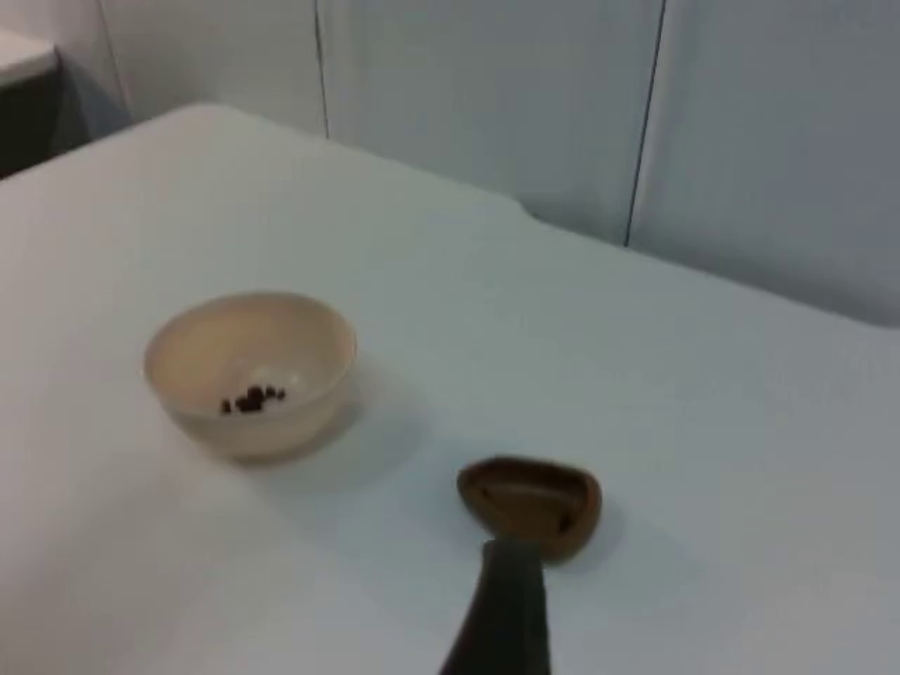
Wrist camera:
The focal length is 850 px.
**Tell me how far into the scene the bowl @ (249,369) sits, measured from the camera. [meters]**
Around 0.665 meters.

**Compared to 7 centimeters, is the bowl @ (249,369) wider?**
Yes.

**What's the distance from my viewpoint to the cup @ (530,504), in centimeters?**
Around 55.9 centimeters.

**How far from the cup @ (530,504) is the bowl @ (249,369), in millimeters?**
Around 249 millimeters.

